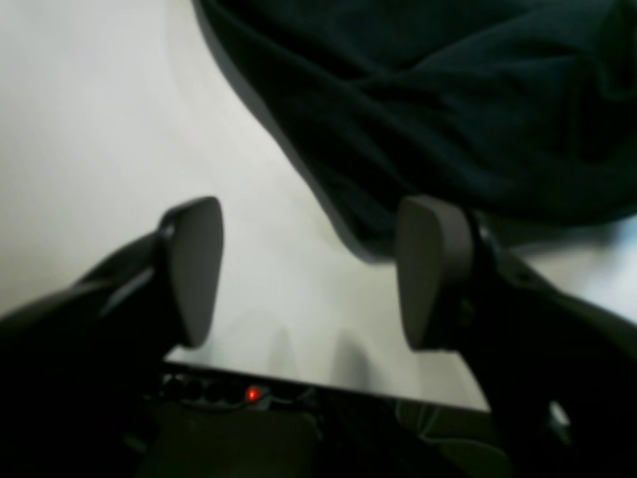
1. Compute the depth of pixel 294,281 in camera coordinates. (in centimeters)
approximately 15.7 cm
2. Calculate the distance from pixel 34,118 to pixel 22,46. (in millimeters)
approximately 38 mm
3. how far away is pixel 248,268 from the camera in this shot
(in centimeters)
approximately 15.6 cm
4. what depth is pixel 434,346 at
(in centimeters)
approximately 9.0 cm
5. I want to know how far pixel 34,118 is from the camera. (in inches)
approximately 6.2 in
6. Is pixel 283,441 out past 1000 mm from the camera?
no
